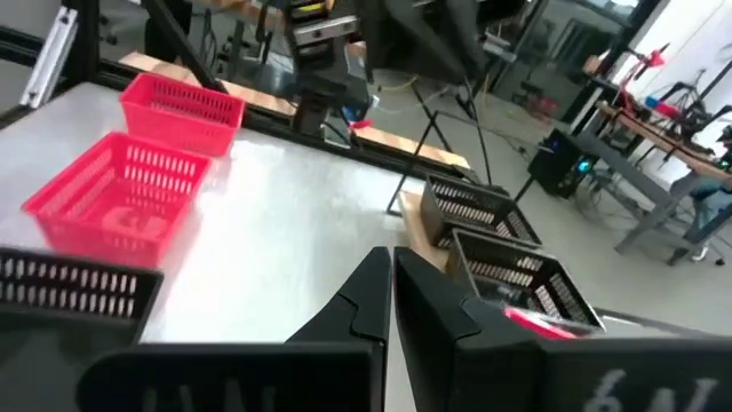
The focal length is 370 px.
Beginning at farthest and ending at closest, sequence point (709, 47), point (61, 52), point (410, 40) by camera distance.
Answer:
1. point (709, 47)
2. point (61, 52)
3. point (410, 40)

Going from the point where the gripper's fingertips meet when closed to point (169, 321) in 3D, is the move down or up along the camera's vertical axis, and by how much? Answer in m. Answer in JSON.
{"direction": "down", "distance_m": 0.084}

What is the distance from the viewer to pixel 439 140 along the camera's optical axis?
311.3 centimetres

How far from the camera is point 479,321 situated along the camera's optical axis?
65 mm

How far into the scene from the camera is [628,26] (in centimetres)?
398.3

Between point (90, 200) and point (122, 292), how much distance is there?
146mm

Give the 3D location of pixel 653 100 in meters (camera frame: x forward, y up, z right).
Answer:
(3.005, 0.849, 2.343)

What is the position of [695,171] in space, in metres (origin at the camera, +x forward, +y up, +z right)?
(2.415, 0.218, 2.159)

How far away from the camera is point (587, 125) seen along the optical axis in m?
3.455

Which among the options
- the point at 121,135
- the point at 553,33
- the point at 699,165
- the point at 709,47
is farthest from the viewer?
the point at 553,33

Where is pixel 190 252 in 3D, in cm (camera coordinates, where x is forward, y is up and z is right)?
(39.3, -5.0, -18.5)

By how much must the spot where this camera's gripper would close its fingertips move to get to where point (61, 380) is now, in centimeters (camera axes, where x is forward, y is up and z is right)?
(15.1, -10.5, -22.5)

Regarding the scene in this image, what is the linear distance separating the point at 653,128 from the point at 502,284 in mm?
3253

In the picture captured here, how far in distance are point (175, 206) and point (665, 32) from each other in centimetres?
446.0

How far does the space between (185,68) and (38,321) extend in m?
0.588

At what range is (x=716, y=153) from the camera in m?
2.659

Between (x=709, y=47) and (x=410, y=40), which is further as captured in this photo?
(x=709, y=47)

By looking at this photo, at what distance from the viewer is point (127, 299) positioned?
29.8 centimetres

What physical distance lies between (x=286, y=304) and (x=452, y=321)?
345 mm

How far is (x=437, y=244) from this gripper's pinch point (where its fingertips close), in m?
0.379

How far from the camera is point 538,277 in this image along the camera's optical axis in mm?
469

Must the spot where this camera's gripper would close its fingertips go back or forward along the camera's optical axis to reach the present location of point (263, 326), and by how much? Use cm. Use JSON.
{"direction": "forward", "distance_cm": 24.5}

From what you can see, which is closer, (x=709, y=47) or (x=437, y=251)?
(x=437, y=251)

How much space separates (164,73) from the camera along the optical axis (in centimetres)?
67.0

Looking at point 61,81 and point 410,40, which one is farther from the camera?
point 61,81

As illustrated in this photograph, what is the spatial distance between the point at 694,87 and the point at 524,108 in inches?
65.07

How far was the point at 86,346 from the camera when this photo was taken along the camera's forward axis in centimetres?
28.2
